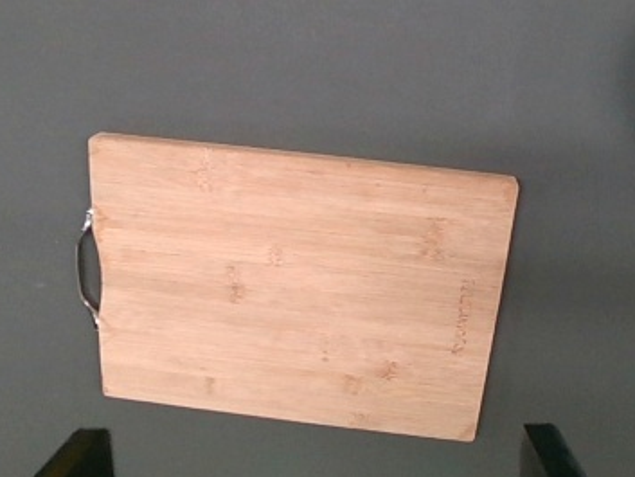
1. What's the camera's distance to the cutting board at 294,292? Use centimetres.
57.5 centimetres.
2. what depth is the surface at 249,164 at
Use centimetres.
54.0 centimetres.
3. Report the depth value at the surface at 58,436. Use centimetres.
67.9 centimetres.
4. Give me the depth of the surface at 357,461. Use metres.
0.644 metres.
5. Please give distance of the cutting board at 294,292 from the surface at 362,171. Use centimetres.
11.8 centimetres.
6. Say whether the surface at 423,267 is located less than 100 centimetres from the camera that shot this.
Yes.
